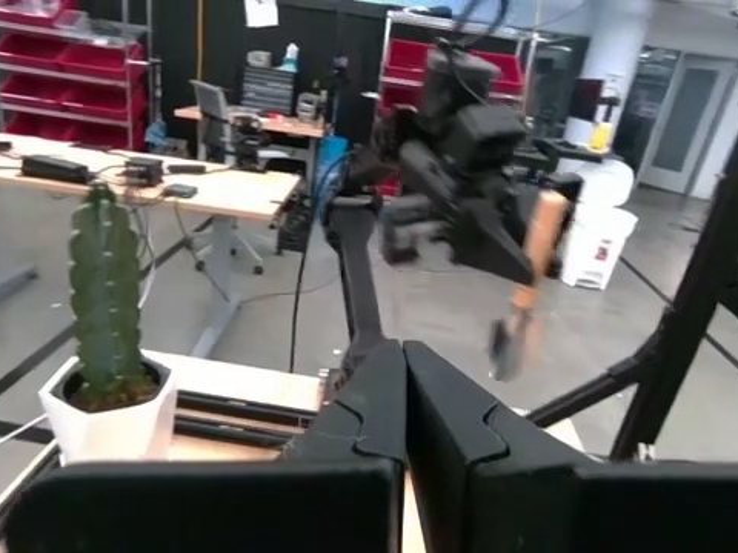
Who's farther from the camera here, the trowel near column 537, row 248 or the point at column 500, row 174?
the point at column 500, row 174
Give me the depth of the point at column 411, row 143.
49 centimetres
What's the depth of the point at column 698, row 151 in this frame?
516 centimetres
